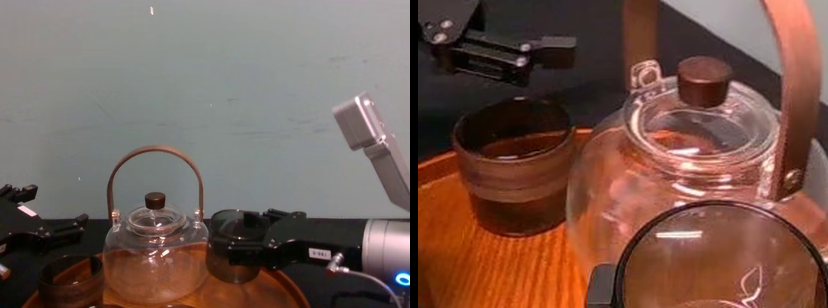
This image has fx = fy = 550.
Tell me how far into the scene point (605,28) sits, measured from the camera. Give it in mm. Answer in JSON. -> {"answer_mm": 620}
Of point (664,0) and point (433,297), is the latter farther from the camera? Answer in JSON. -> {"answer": false}
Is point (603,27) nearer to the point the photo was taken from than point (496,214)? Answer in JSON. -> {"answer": false}
